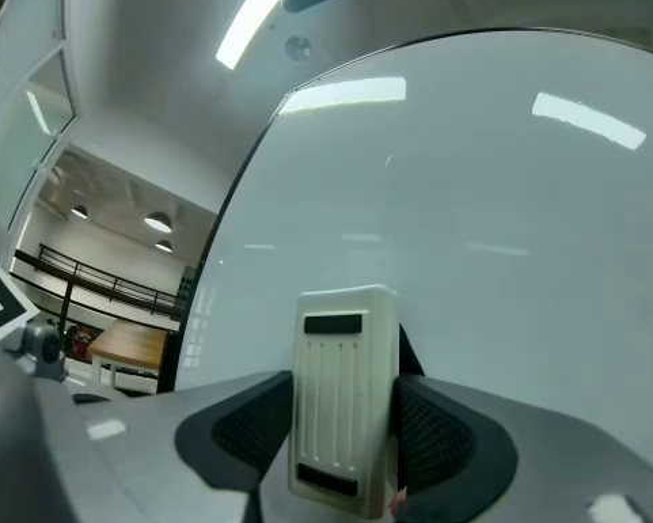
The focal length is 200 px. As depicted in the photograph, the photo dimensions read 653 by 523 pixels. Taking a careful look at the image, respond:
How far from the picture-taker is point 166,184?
6.690ft

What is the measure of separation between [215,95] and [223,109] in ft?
0.576

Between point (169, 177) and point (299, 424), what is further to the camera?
point (169, 177)

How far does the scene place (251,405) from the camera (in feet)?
0.214

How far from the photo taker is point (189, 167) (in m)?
2.197

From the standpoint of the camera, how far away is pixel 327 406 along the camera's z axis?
0.084m

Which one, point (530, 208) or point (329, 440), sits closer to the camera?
point (329, 440)

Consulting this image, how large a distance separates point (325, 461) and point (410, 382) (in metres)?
0.057

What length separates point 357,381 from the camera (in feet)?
0.268

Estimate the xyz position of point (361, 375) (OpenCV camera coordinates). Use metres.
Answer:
(0.015, 0.050, 0.082)

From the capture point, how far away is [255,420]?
66 millimetres

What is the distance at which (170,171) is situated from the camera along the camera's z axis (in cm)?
204.1

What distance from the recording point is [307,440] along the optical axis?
0.082 metres

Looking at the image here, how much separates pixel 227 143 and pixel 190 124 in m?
0.499

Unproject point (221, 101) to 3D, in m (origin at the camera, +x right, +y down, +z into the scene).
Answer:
(-1.141, -1.717, 1.786)

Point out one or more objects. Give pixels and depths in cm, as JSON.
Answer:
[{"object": "eraser", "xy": [342, 398], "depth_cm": 8.2}]

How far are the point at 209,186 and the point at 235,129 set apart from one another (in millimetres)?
803

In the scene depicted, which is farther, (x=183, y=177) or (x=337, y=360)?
(x=183, y=177)
